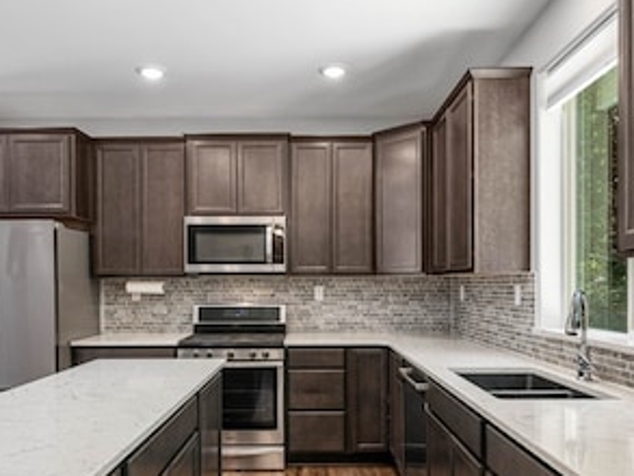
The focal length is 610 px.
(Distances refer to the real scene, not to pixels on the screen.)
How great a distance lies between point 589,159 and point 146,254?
3.19 m

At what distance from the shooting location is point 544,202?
3.25 metres

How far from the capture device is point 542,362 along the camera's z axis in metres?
3.06

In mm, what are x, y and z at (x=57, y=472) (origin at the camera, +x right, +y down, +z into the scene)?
(-536, 486, 1218)

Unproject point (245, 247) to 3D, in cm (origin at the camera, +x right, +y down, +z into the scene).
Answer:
(-55, 9, 468)

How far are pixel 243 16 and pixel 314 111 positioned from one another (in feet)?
5.82

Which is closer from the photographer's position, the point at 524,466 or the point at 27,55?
the point at 524,466

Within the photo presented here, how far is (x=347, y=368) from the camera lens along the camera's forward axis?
434 centimetres

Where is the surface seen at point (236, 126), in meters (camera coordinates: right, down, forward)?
(-0.67, -0.91, 5.21)

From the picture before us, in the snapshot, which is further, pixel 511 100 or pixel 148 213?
pixel 148 213

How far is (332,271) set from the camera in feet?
15.6

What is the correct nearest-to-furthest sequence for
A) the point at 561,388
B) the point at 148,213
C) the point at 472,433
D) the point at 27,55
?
the point at 472,433
the point at 561,388
the point at 27,55
the point at 148,213

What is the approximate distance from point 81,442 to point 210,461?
4.46 feet

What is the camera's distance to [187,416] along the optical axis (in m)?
2.24

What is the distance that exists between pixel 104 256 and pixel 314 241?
1.63 meters

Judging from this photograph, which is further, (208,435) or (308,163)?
(308,163)

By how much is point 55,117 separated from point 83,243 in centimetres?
120

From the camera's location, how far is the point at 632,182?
1670 millimetres

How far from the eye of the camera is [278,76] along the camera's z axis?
414cm

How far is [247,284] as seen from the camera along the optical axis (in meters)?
5.01

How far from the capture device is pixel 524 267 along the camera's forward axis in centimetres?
327

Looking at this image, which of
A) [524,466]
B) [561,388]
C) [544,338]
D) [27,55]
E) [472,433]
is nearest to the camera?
[524,466]

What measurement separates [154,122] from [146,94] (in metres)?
0.67
